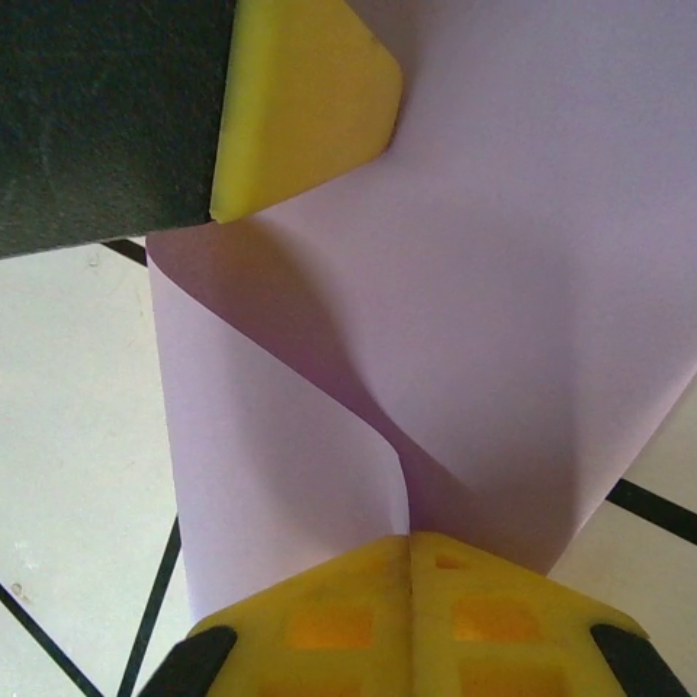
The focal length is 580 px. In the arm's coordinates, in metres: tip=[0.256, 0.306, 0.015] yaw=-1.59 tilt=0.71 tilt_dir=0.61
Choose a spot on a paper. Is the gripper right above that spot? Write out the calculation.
Paper: at (498, 301)
Spot straight below the gripper: (420, 559)
Error right in the picture ~ 0.016 m
Error up in the picture ~ 0.043 m
Picture right, in the arm's axes = (cos(yaw), sin(yaw)) = (cos(-1.59), sin(-1.59)) = (-0.019, -1.000)
Picture up, in the arm's axes = (-sin(yaw), cos(yaw)) = (1.000, -0.019)
Move = error right * picture right + error up * picture up = 0.016 * (-0.019, -1.000) + 0.043 * (1.000, -0.019) = (0.043, -0.017) m
Goal = tip + move = (0.256, 0.306) + (0.043, -0.017) = (0.299, 0.289) m
Length of the move = sqrt(0.043**2 + (-0.017)**2) = 0.046 m
Lined up (within 0.02 m)? 0.046 >= 0.02, so no
